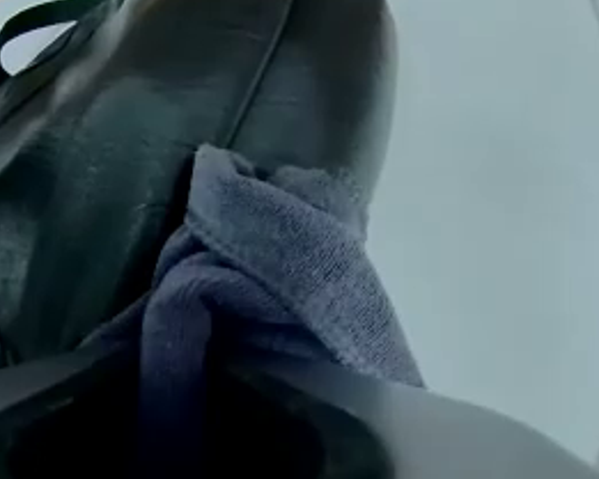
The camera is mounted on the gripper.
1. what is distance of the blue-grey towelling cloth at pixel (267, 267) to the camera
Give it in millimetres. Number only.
109
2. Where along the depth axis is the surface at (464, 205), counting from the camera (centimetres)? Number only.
24.9
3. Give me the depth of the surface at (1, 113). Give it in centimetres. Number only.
18.5
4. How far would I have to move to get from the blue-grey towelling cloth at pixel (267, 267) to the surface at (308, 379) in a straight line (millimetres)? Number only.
35
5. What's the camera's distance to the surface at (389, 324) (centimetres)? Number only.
12.4
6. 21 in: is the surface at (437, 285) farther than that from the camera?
nope
